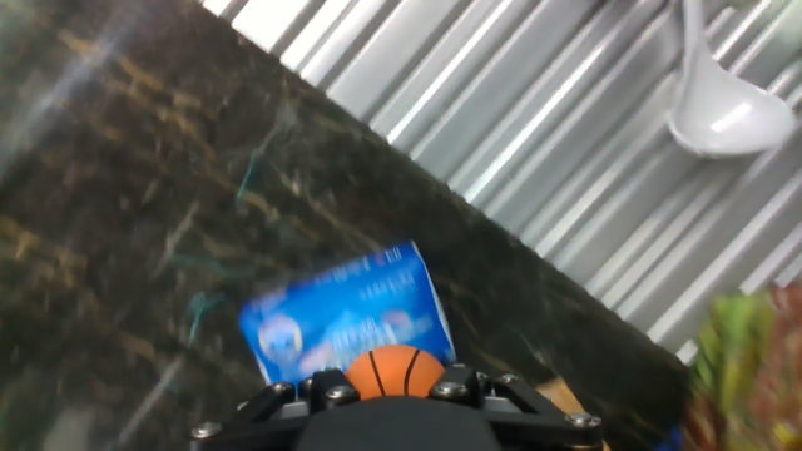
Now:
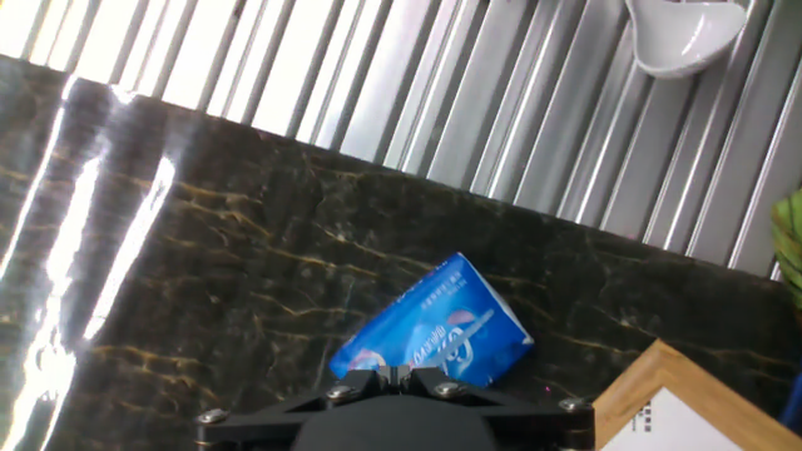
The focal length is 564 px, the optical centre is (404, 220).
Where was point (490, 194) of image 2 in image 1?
[469, 199]
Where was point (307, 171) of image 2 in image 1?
[282, 101]
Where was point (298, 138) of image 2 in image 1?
[284, 60]
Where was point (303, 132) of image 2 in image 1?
[292, 55]
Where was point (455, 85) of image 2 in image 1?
[478, 67]
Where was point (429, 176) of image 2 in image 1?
[415, 157]
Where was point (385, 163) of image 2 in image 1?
[373, 127]
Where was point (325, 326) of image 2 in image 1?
[244, 271]
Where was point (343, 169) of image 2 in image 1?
[324, 115]
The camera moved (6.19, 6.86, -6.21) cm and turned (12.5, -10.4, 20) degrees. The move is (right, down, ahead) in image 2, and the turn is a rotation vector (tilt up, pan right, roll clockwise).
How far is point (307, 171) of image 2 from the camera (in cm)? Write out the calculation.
Match in image 1: (282, 101)
Lens distortion: small
With the camera's turn undone = (282, 101) rotated by (-12.5, 10.4, -20) degrees = (375, 254)
Parallax in y = 254 - 171 = 83 px
Pixels from centre = 254 - 220 = 34 px
Depth = (focal length * move down - pixels from centre * move ahead) / parallax = (564 * 6.86 - 34 * (-6.21)) / 83 = (3869.04 - (-211.14)) / 83 = 4080.18 / 83 = 49.2 cm
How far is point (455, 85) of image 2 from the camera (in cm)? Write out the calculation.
Match in image 1: (478, 67)
Lens distortion: small
With the camera's turn undone = (478, 67) rotated by (-12.5, 10.4, -20) degrees = (543, 155)
Parallax in x = 543 - 455 = 88 px
Pixels from centre = 543 - 404 = 139 px
Depth = (focal length * move right - pixels from centre * move ahead) / parallax = (564 * 6.19 - 139 * (-6.21)) / 88 = (3491.16 - (-863.19)) / 88 = 4354.35 / 88 = 49.5 cm
